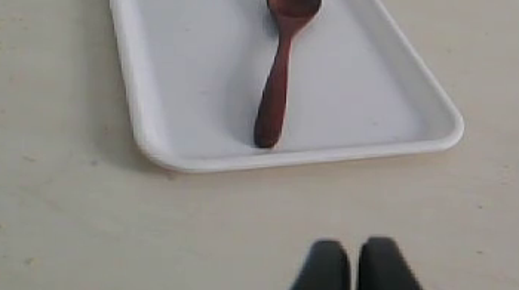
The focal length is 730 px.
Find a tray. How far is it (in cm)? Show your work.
Location: (196, 37)
Endpoints: (122, 62), (403, 37)
Size in pixels = √((403 - 122)² + (62 - 37)²) = 282 px
Physical size ≈ 19.4 cm
Distance from the camera = focal length · physical size / size in pixels = 730 · 19.4 / 282 = 50.2 cm
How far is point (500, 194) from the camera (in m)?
0.420
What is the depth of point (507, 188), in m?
0.425
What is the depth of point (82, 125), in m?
0.398
